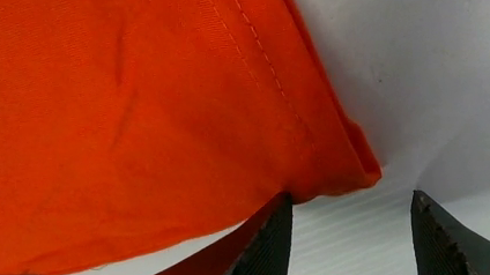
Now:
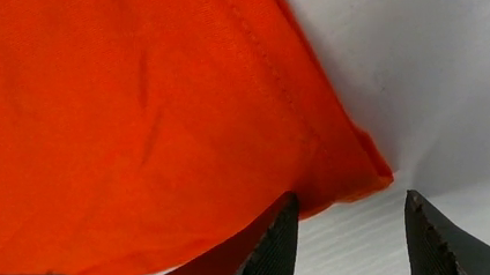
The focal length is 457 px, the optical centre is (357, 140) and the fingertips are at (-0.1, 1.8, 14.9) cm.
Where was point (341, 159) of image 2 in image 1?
[328, 151]
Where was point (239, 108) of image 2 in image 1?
[225, 91]
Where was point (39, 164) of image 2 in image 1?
out of view
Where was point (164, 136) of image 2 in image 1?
[139, 117]
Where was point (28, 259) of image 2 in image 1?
out of view
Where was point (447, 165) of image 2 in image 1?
[439, 164]
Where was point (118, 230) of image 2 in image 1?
[82, 214]
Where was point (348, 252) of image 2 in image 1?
[327, 245]
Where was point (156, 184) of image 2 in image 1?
[127, 167]
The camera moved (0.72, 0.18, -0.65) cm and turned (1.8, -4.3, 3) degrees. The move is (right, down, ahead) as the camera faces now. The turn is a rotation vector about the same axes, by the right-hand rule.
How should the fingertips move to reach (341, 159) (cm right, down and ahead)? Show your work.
Match in image 1: (328, 151)
Lens distortion: small
Without the rotation = (328, 151) rotated by (-1.8, 4.3, -3) degrees = (363, 166)
Parallax in x = 363 − 341 = 22 px
Pixels from centre = 363 − 357 = 6 px
Depth = (focal length × move right − pixels from centre × move ahead) ÷ parallax = (457 × 0.72 − 6 × (-0.65)) ÷ 22 = (329.04 − (-3.9)) ÷ 22 = 332.94 ÷ 22 = 15.1 cm
Right of the camera = (x − centre x) × depth ÷ focal length = (341 − 357) × 15.1 ÷ 457 = -0.5 cm
Down from the camera = (y − centre y) × depth ÷ focal length = (159 − 140) × 15.1 ÷ 457 = 0.6 cm
Offset = (right, down, depth) − fingertips = (-0.5, 0.6, 15.1) − (-0.1, 1.8, 14.9) = (-0.4, -1.2, 0.2) cm
Between the fingers? maybe
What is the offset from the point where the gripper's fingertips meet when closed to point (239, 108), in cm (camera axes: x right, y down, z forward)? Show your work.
Match in image 1: (225, 91)
Lens distortion: small
Without the rotation = (225, 91) rotated by (-1.8, 4.3, -3) degrees = (260, 112)
Parallax in x = 260 − 239 = 21 px
Pixels from centre = 260 − 357 = -97 px
Depth = (focal length × move right − pixels from centre × move ahead) ÷ parallax = (457 × 0.72 − (-97) × (-0.65)) ÷ 21 = (329.04 − 63.05) ÷ 21 = 265.99 ÷ 21 = 12.7 cm
Right of the camera = (x − centre x) × depth ÷ focal length = (239 − 357) × 12.7 ÷ 457 = -3.3 cm
Down from the camera = (y − centre y) × depth ÷ focal length = (108 − 140) × 12.7 ÷ 457 = -0.9 cm
Offset = (right, down, depth) − fingertips = (-3.3, -0.9, 12.7) − (-0.1, 1.8, 14.9) = (-3.2, -2.7, -2.2) cm
Between the fingers? no
